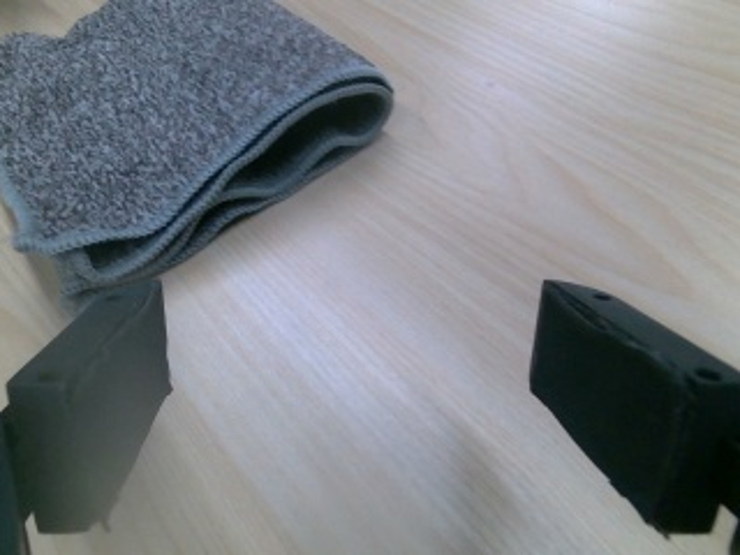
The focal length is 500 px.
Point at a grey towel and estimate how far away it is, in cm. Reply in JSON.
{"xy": [158, 121], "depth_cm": 18.5}
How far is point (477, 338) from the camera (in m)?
0.14
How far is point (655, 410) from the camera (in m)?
0.07
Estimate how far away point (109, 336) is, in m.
0.07
